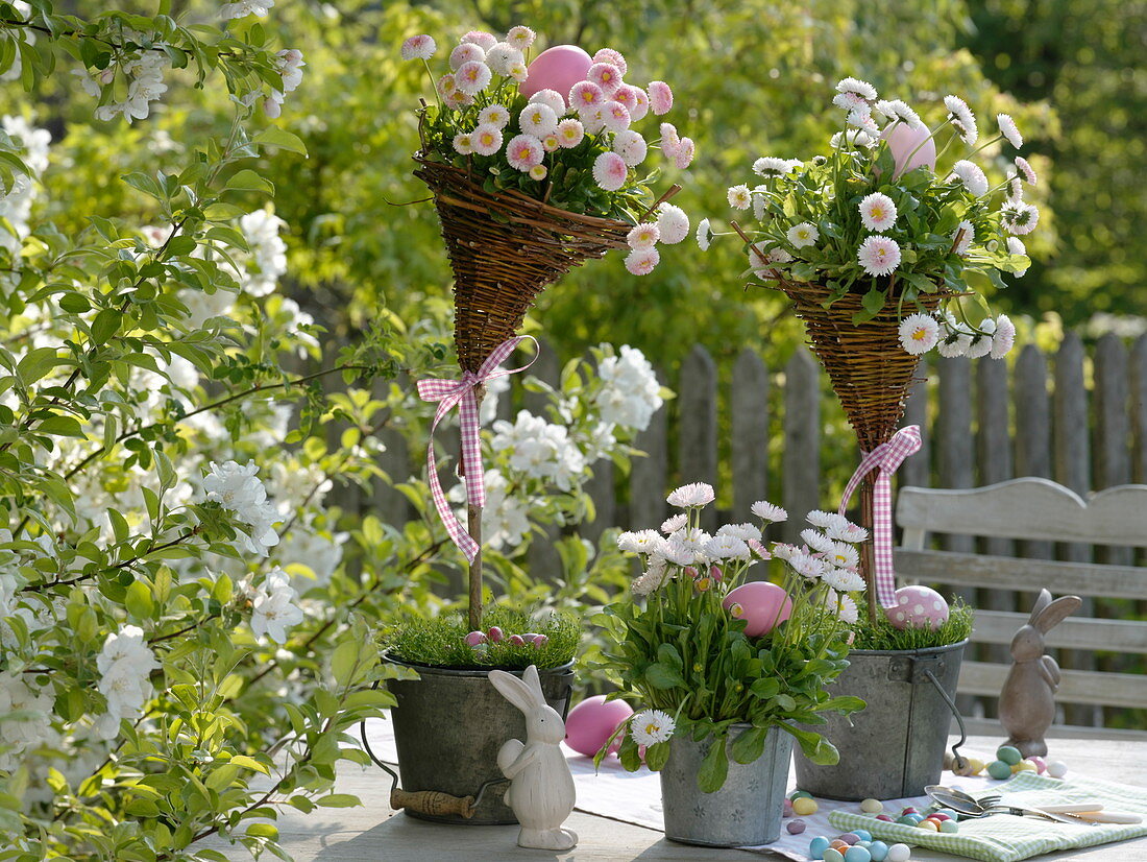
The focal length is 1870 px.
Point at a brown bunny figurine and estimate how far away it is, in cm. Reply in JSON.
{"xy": [1033, 677], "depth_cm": 175.5}
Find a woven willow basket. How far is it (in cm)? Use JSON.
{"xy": [506, 254], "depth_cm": 160.2}
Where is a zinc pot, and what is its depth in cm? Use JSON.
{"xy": [462, 735], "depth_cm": 156.2}
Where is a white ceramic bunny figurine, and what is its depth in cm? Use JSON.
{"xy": [536, 766], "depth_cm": 150.5}
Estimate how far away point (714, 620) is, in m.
1.492
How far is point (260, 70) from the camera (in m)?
1.452
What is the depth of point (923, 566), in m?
2.260
